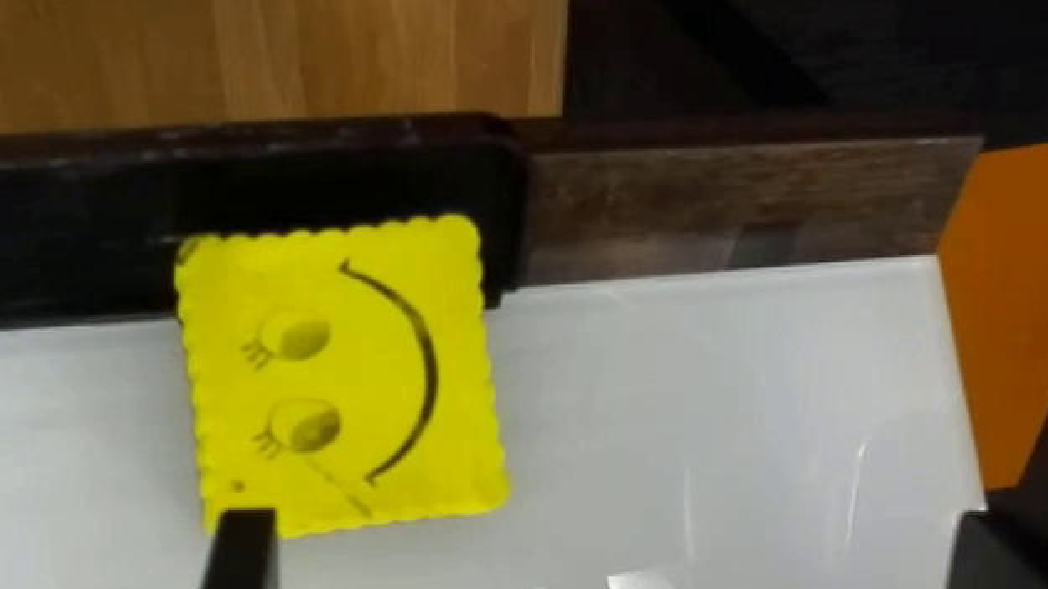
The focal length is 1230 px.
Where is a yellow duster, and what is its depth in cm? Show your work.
Position in the image: (349, 383)
Edges: (188, 392), (488, 357)
Size in the image = sqrt((488 - 188)**2 + (392 - 357)**2) = 302 px
Physical size ~ 5.0 cm
Distance from the camera = focal length * physical size / size in the image = 1230 * 5.0 / 302 = 20.4 cm
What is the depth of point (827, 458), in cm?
23.9
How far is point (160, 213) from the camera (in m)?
0.21
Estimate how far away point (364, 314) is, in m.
0.20
